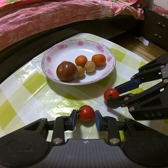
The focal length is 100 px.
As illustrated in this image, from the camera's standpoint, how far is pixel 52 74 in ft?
0.68

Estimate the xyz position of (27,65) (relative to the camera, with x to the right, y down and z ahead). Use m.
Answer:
(-0.163, -0.054, 0.240)

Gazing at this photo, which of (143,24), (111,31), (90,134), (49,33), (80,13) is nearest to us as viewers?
(90,134)

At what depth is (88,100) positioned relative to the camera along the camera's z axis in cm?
18.9

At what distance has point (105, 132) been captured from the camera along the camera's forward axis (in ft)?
0.49

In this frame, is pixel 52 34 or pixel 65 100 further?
pixel 52 34

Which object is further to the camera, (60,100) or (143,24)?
(143,24)

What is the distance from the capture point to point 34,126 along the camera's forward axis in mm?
76

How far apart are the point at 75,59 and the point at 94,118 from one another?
5.66 inches

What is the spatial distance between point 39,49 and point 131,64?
0.959 ft

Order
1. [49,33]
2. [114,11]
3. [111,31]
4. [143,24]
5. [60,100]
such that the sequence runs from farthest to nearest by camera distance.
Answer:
1. [143,24]
2. [111,31]
3. [114,11]
4. [49,33]
5. [60,100]

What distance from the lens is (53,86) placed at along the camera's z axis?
8.26 inches

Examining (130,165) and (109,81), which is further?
(109,81)

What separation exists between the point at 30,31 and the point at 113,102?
0.29 meters

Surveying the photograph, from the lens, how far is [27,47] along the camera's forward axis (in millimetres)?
238

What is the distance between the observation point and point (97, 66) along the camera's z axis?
0.780 feet

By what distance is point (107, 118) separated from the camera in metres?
0.11

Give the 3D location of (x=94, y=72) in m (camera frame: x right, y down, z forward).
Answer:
(0.026, -0.027, 0.226)

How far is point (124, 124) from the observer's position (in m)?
0.09

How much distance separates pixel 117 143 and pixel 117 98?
9.7cm

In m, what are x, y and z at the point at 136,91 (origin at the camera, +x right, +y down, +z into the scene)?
(0.125, 0.017, 0.202)

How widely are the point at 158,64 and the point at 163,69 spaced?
27 millimetres

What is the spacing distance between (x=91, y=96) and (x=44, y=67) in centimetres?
12.4
